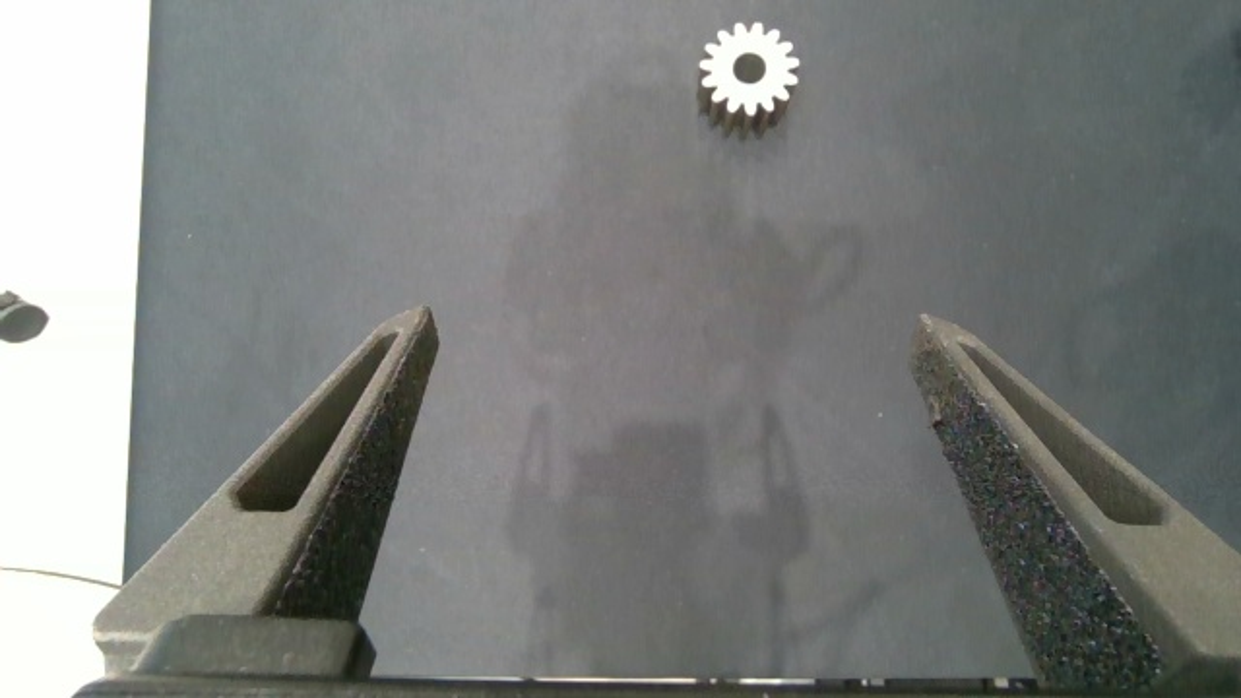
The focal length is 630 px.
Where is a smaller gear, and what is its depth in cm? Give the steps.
Pixel: (747, 80)
Opposite edges: (703, 62), (789, 96)
Apparent size = sqrt((789 - 703)^2 + (96 - 62)^2) = 92 px
Real size ≈ 4.1 cm
Distance = focal length * real size / apparent size = 630 * 4.1 / 92 = 28.1 cm
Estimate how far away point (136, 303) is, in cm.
30.4
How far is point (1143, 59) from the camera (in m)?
0.290
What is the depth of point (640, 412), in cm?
28.6
